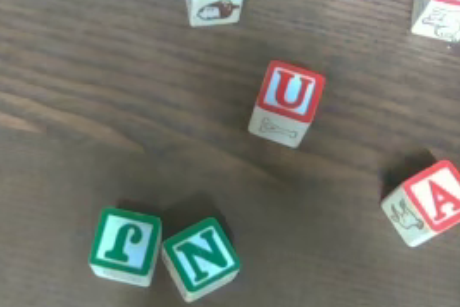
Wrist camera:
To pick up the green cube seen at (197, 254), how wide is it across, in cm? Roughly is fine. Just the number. 3
